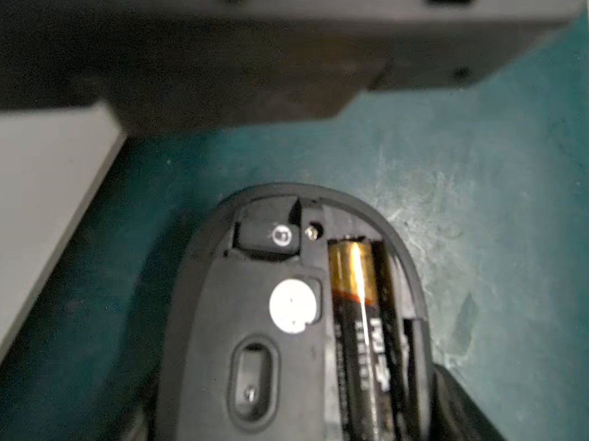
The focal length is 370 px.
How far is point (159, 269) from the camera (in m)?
0.104
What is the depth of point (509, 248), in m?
0.130
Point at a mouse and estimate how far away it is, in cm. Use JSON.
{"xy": [291, 383], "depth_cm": 6.9}
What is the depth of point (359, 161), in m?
0.129
